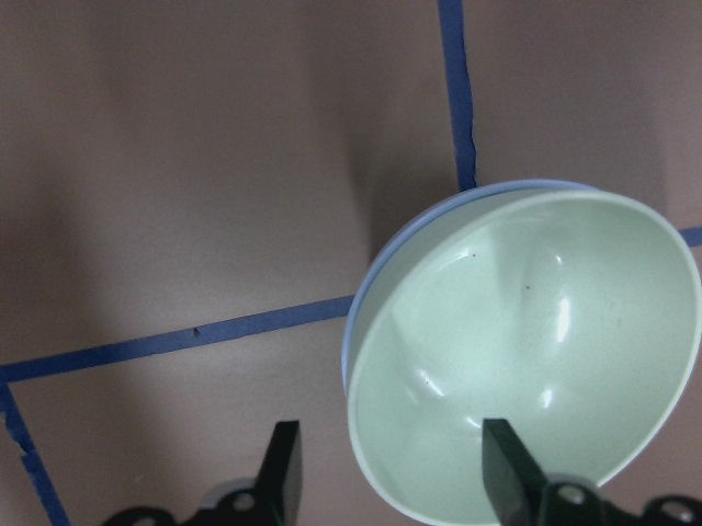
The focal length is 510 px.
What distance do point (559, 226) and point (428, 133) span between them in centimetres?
6.9

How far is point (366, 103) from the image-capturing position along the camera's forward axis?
21.8 cm

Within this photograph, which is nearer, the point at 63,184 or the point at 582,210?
the point at 582,210

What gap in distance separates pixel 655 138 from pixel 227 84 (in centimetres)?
19.0

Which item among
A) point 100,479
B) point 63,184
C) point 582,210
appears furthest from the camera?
point 100,479

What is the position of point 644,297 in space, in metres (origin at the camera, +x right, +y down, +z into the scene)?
(0.117, 0.014, 0.205)

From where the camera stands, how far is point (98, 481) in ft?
0.885

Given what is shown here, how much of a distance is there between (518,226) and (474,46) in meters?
0.078

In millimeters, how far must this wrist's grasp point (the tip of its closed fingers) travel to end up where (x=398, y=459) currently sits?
54

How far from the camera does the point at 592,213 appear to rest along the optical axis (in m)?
0.200

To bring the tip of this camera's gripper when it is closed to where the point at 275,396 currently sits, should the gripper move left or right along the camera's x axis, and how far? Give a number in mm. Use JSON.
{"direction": "left", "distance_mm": 51}

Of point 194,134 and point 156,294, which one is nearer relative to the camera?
point 194,134

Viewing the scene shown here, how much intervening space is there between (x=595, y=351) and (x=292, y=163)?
0.521ft

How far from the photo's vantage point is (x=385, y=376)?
0.224 m

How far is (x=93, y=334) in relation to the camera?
0.801ft

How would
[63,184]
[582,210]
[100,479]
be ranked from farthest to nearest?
[100,479], [63,184], [582,210]

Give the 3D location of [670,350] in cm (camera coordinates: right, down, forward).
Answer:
(12.6, 3.5, 20.1)

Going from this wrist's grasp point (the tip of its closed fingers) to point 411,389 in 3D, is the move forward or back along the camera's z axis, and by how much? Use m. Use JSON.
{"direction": "forward", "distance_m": 0.074}

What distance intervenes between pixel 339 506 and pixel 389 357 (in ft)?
0.361

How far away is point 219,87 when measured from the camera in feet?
0.700

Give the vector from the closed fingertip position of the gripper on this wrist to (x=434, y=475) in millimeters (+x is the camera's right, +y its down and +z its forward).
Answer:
(22, 31, 52)

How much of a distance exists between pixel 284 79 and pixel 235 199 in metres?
0.056

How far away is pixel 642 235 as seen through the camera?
0.192m

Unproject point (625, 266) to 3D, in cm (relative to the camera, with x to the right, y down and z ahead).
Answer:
(11.0, 0.2, 20.6)

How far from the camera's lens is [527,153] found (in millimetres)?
228

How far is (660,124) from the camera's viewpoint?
0.227m

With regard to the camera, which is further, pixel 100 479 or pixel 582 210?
pixel 100 479
